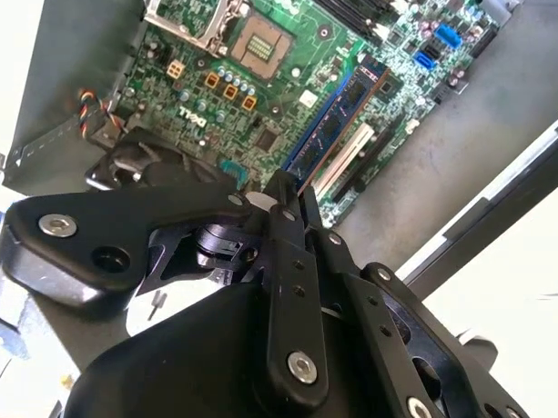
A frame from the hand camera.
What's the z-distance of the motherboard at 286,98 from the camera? 32.1 cm
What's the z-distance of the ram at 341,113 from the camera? 14.8 cm
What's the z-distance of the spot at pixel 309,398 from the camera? 5.9 cm
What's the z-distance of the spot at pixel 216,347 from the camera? 6.8 cm
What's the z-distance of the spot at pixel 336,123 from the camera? 14.9 cm
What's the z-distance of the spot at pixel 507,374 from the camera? 82.4 cm
